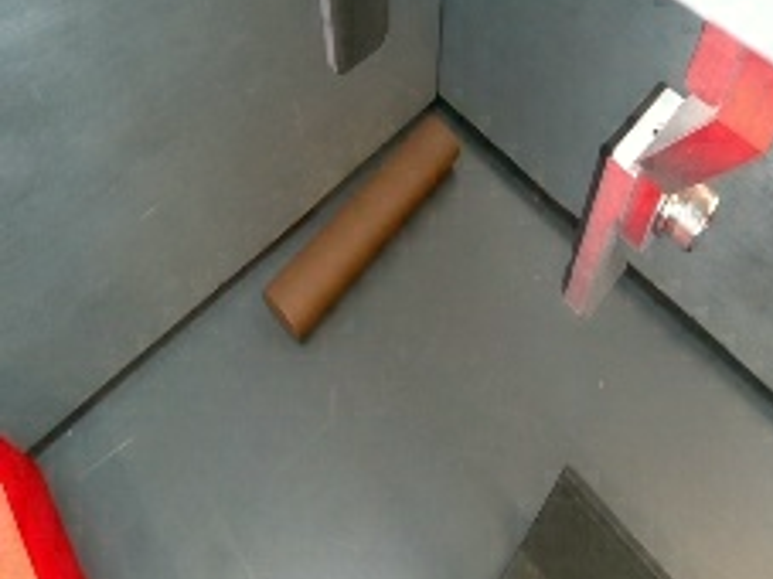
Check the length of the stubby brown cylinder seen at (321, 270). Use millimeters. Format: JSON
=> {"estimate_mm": 151}
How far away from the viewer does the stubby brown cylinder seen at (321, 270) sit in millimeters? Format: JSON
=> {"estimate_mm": 322}
